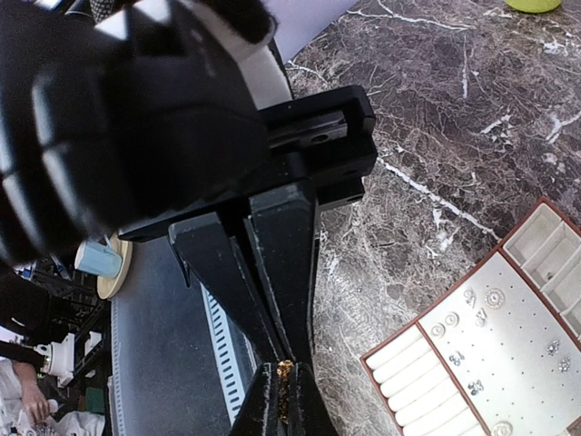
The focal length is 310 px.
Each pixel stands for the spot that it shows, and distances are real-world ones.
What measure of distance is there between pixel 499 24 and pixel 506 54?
0.067m

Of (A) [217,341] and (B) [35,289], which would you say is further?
(B) [35,289]

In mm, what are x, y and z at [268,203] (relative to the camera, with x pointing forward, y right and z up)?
(91, -4, 4)

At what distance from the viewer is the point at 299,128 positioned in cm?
9.6

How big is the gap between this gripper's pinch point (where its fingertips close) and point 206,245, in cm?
5.0

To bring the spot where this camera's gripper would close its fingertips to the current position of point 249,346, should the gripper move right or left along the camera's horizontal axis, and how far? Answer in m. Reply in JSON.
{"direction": "left", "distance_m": 0.040}

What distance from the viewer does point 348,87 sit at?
0.092 meters

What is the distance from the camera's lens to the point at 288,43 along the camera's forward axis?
0.569 m

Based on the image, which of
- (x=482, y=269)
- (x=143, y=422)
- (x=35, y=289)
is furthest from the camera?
(x=35, y=289)

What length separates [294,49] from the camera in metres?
0.580

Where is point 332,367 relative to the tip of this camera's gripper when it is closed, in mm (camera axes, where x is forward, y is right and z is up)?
(192, 51, -97)

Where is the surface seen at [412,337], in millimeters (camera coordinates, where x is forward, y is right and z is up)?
(230, 109, -98)

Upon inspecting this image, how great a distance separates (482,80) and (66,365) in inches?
44.81

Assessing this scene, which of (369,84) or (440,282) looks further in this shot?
(369,84)

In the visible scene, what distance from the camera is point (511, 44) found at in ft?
0.879

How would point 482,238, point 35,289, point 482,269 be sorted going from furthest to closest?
point 35,289
point 482,238
point 482,269

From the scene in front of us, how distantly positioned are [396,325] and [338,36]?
0.494 metres

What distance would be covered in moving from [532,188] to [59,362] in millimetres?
1111

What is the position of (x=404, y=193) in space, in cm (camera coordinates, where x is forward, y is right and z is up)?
(31.0, 12.9, 2.7)

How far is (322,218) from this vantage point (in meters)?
0.370

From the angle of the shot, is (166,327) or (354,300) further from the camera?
(166,327)

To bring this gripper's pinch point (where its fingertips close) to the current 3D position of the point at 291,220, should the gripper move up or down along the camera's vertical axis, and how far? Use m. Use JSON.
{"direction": "up", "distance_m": 0.051}

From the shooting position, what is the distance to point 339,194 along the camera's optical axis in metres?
0.135

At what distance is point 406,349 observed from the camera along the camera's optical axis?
0.229 metres

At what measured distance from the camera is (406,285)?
0.893 feet

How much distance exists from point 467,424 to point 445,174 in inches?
9.09
